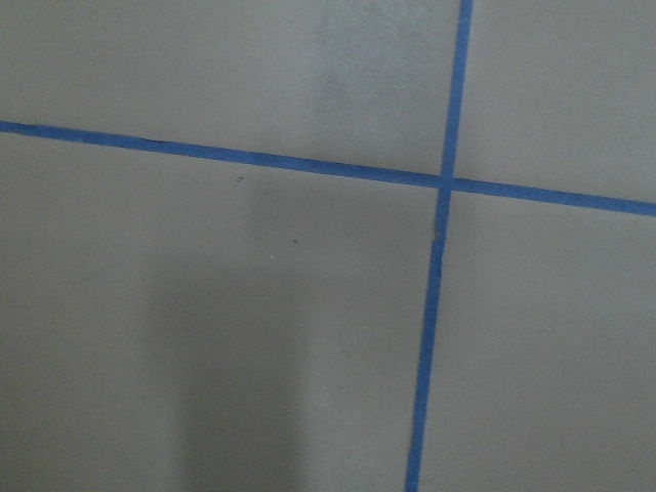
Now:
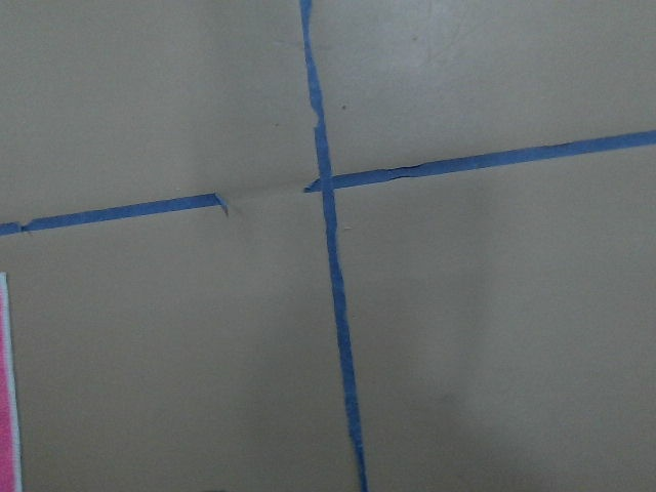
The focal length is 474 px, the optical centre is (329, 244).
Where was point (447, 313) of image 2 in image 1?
[26, 269]
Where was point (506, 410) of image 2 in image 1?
[52, 370]
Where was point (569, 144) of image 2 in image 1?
[175, 144]
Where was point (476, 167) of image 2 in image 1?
[90, 143]
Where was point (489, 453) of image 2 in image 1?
[26, 406]
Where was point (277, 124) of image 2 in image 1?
out of view
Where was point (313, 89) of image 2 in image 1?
out of view
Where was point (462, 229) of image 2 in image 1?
[62, 195]
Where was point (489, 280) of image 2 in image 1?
[72, 248]
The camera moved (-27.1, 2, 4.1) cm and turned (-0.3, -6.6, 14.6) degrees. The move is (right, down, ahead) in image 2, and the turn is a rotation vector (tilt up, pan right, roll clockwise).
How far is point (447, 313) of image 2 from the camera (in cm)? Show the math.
Match in image 1: (26, 269)
Lens distortion: small
Corrected for the turn = (26, 269) rotated by (0.3, 6.6, -14.6) degrees = (112, 329)
Parallax in x = 112 - 447 = -335 px
Pixels from centre = 112 - 329 = -217 px
Depth = (focal length × move right - pixels from centre × move ahead) / parallax = (474 × (-27.1) - (-217) × 4.1) / (-335) = (-12845.4 - (-889.7)) / (-335) = -11955.7 / (-335) = 35.7 cm
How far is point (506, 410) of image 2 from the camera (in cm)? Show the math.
Match in image 1: (52, 370)
Lens distortion: small
Corrected for the turn = (52, 370) rotated by (0.3, 6.6, -14.6) degrees = (158, 416)
Parallax in x = 158 - 506 = -348 px
Pixels from centre = 158 - 329 = -171 px
Depth = (focal length × move right - pixels from centre × move ahead) / parallax = (474 × (-27.1) - (-171) × 4.1) / (-348) = (-12845.4 - (-701.1)) / (-348) = -12144.3 / (-348) = 34.9 cm
